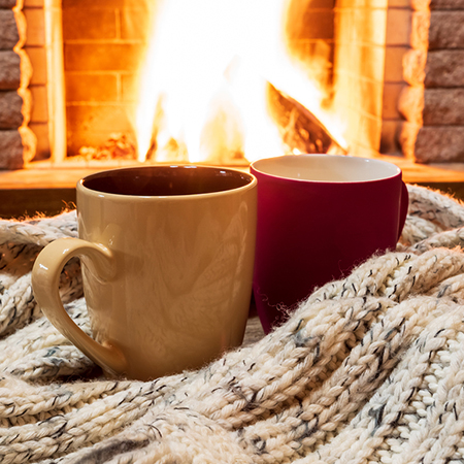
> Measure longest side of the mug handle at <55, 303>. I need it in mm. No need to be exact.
71 mm
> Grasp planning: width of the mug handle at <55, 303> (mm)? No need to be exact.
39 mm
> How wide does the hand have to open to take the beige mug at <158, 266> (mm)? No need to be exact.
105 mm
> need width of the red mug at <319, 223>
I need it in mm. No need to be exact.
80 mm
